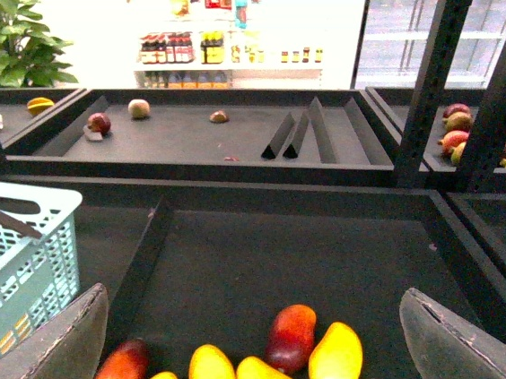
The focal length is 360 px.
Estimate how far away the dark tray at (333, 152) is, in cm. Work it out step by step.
Real span ≈ 112.0 cm
Opposite edges: (37, 128), (391, 139)
Apparent span = √((391 - 37)² + (139 - 128)²) = 354 px
Distance from the camera = focal length · real span / apparent span = 360 · 112.0 / 354 = 113.9 cm
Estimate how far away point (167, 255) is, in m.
0.74
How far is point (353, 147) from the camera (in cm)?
117.8
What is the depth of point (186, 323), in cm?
59.1
